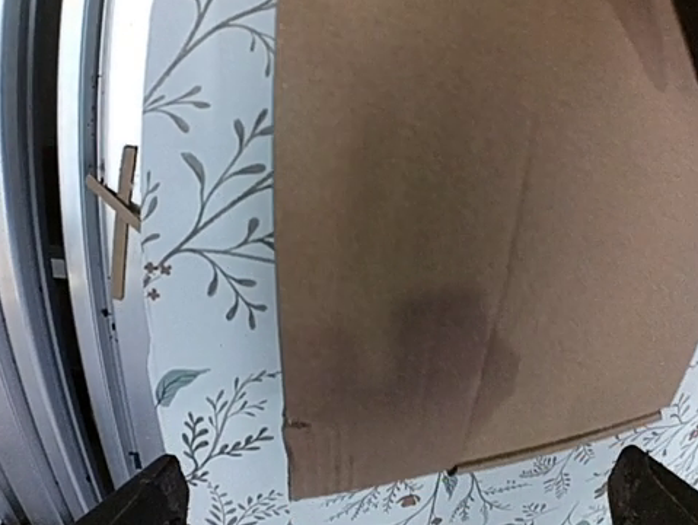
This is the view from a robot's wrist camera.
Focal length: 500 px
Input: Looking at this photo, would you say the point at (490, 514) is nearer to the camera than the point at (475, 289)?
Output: No
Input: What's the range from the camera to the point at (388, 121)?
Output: I'd say 8.8 cm.
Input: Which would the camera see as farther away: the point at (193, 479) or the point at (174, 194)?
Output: The point at (193, 479) is more distant.
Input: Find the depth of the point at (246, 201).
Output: That's 14.9 cm.
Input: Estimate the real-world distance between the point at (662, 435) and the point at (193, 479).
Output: Straight line: 27.1 cm.
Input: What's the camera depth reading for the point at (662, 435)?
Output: 25.7 cm from the camera.
